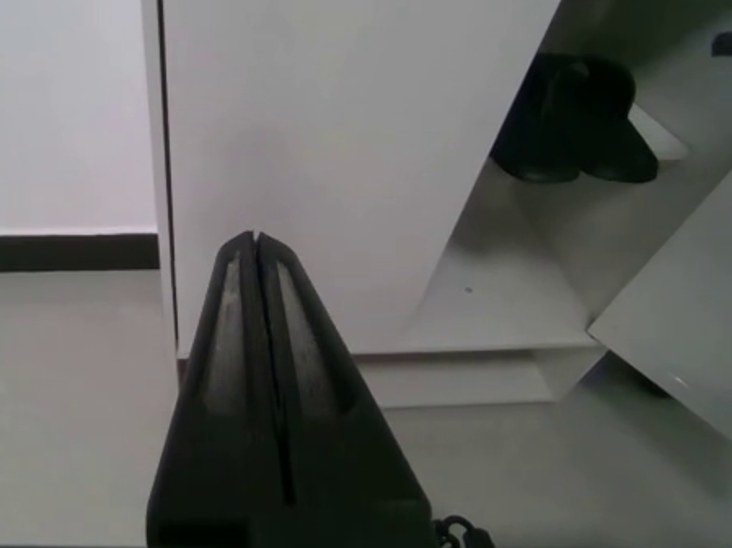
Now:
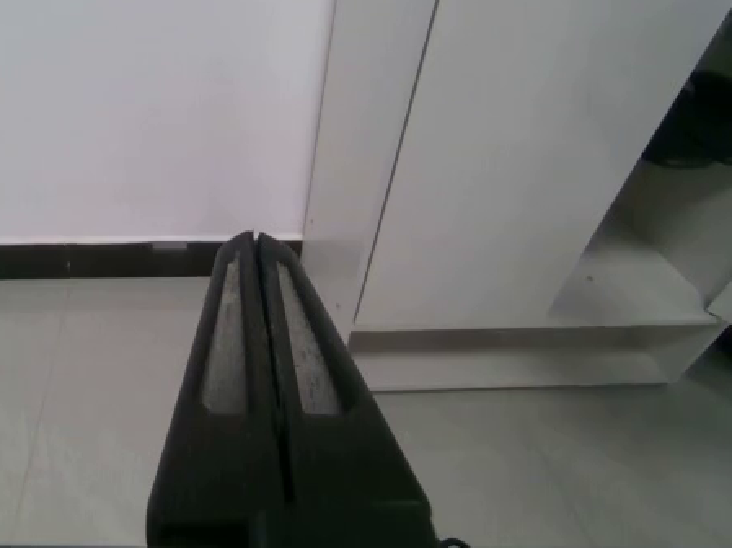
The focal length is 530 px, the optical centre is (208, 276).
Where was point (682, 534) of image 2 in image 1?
out of view
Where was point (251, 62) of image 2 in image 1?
[62, 34]
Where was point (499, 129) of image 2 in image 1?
[277, 136]
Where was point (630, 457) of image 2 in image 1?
[496, 489]
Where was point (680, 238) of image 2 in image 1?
[571, 246]
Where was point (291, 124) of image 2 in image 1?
[125, 106]
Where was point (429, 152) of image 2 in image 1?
[192, 164]
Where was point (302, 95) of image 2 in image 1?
[132, 72]
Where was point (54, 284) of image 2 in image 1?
out of view
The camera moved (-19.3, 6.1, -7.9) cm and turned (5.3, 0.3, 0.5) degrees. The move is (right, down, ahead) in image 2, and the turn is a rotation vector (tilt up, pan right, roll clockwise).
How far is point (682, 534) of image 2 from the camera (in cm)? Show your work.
Same point in image 1: out of view, so can't triangulate
Depth ≈ 54.8 cm
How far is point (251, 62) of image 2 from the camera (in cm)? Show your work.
Same point in image 1: (62, 34)
Lens distortion: small
With the camera's turn undone = (62, 34) rotated by (-5.3, -0.3, -0.5) degrees = (63, 92)
Parallax in x = 63 - 251 = -188 px
Pixels from centre = 63 - 208 = -145 px
Depth = (focal length * move right - pixels from centre * move ahead) / parallax = (530 * (-19.3) - (-145) * (-7.9)) / (-188) = (-10229 - 1145.5) / (-188) = -11374.5 / (-188) = 60.5 cm
